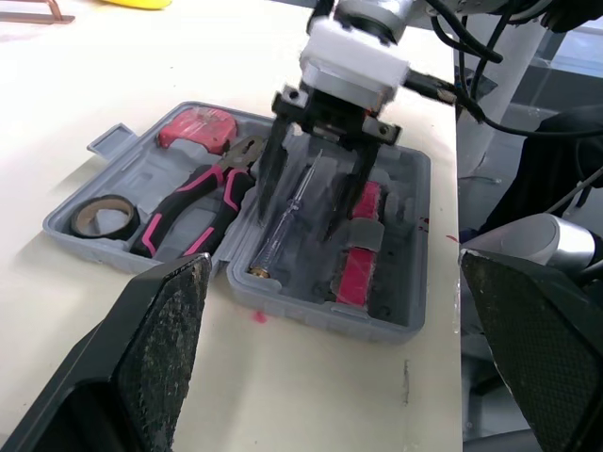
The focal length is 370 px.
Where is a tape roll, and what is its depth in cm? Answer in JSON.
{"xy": [87, 211], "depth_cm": 23.6}
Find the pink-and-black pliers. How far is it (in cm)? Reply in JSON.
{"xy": [231, 171], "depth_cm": 27.9}
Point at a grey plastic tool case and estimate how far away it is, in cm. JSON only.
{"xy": [143, 171], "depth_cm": 27.9}
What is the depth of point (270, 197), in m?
0.250
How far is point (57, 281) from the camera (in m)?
0.210
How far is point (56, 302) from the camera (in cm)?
20.1
